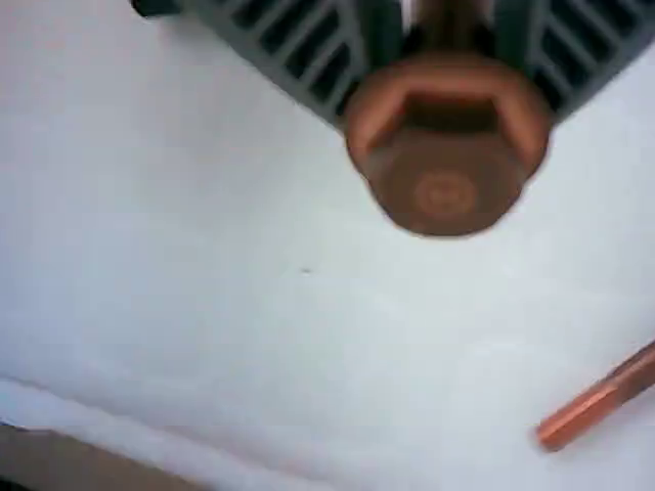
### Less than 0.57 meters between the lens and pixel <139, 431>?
yes

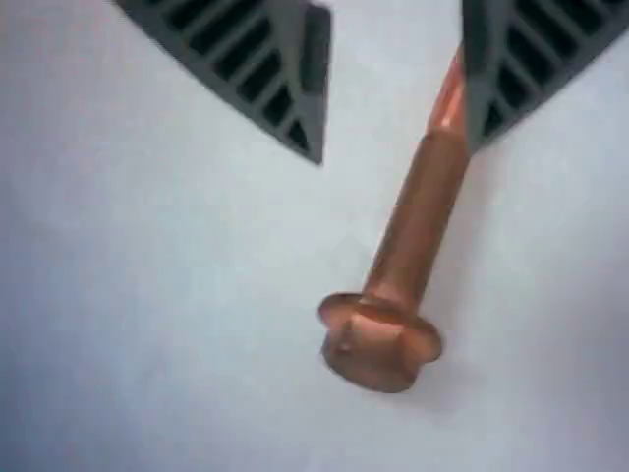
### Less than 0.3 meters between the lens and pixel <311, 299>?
yes

